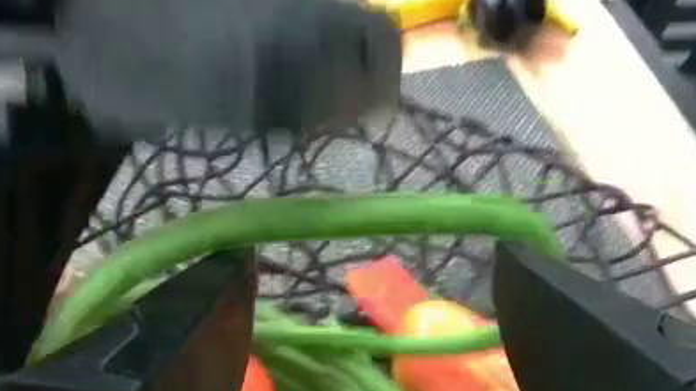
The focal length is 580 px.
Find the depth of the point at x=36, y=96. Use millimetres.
101
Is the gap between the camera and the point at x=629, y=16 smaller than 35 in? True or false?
True
